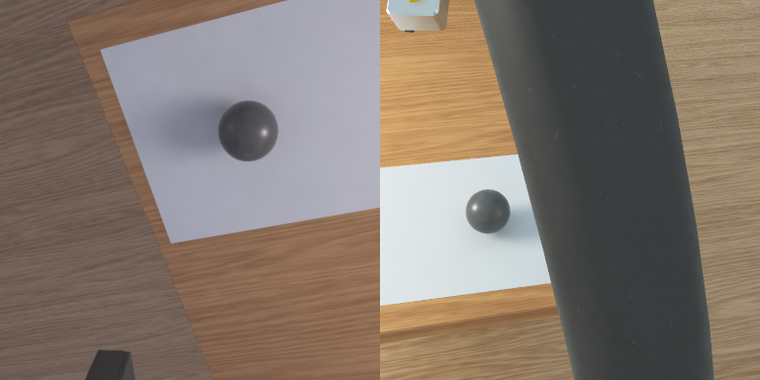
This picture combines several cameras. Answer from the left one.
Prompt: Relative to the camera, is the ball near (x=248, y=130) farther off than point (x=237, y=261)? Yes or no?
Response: no

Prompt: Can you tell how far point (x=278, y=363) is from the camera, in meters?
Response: Approximately 0.618 m.

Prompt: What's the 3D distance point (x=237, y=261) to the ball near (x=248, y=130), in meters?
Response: My estimate is 0.227 m.

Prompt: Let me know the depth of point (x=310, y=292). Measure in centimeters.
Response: About 54.0 cm from the camera.

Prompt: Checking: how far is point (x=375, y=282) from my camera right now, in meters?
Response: 0.516 m or so.

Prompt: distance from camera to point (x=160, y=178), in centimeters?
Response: Roughly 48.4 cm.

